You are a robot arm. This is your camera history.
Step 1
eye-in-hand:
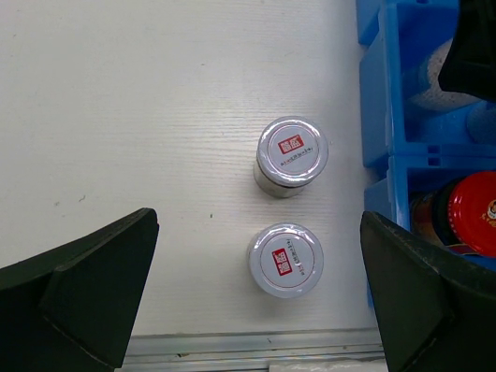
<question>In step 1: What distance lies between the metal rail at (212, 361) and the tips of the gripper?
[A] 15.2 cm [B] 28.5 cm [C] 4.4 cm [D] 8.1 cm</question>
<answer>B</answer>
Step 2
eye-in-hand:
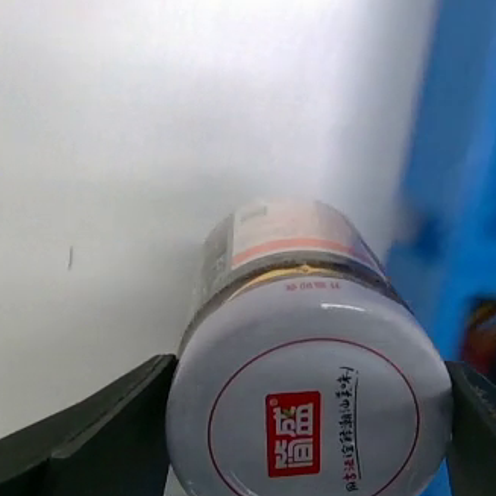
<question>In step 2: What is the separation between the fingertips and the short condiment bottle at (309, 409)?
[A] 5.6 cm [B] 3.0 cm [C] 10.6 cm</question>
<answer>B</answer>
